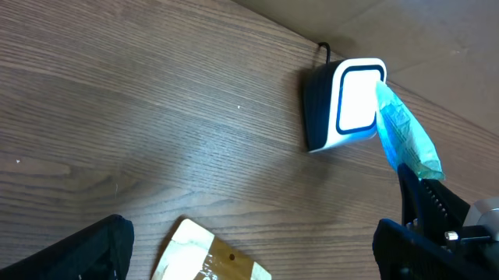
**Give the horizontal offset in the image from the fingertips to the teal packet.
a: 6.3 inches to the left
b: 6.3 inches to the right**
b

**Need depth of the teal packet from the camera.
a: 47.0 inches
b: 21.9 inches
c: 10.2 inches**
c

